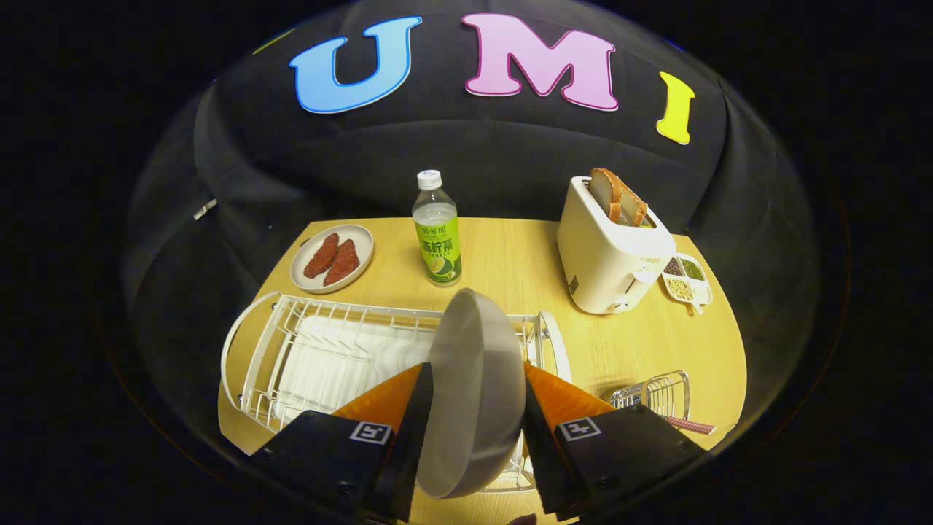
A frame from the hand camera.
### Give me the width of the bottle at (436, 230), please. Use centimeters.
5.7 cm

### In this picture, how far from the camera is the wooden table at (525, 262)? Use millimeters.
421 mm

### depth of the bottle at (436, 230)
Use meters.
0.301 m

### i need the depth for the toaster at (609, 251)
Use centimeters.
25.3 cm

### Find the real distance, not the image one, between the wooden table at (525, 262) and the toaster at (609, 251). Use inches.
7.1 in

